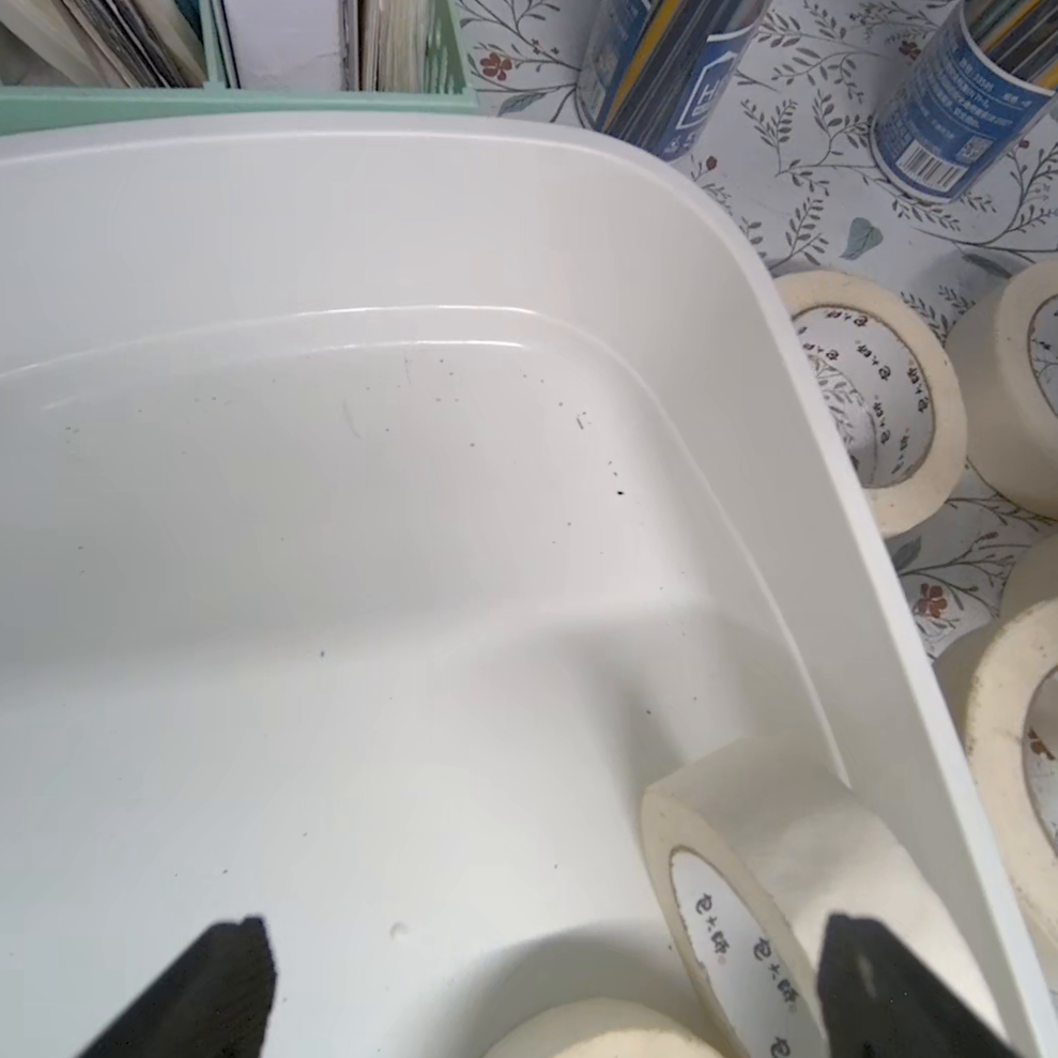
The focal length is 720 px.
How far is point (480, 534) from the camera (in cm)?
25.9
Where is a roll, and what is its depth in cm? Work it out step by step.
Location: (875, 351)
Edge pixels: (841, 273), (940, 506)
Span in pixels = √((940 - 841)² + (506 - 273)²) = 253 px
Real span ≈ 10.6 cm
Distance = focal length × real span / span in pixels = 720 × 10.6 / 253 = 30.2 cm
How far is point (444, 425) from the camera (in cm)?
26.6
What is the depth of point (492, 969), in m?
0.23
